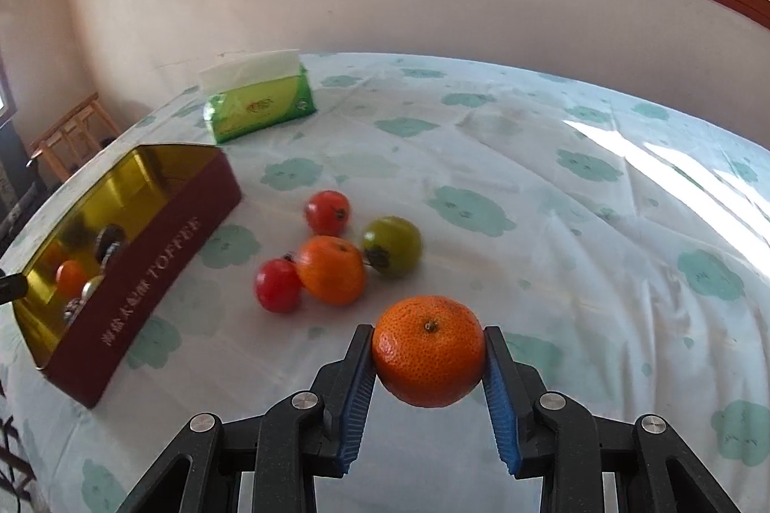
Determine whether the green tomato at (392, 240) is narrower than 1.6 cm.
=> no
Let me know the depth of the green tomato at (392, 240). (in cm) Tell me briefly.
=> The depth of the green tomato at (392, 240) is 19.3 cm.
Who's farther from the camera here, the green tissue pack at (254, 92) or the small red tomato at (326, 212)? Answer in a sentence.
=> Of the green tissue pack at (254, 92) and the small red tomato at (326, 212), the more remote from the camera is the green tissue pack.
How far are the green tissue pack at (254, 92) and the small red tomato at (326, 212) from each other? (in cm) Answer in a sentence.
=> The straight-line distance between the green tissue pack at (254, 92) and the small red tomato at (326, 212) is 23.2 cm.
